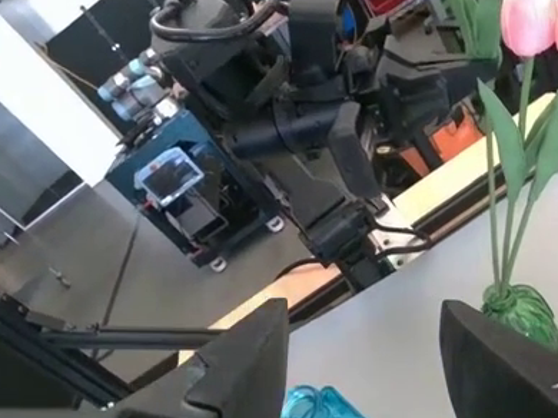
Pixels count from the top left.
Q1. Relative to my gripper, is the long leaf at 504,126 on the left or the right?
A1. Right.

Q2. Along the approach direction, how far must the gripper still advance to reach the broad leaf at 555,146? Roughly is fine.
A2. It's 0.18 m.

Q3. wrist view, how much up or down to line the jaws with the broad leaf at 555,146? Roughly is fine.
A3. 0.01 m up in the wrist view.

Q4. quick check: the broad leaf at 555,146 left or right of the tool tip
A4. That's right.

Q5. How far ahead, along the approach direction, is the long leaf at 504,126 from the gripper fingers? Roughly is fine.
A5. 0.20 m.

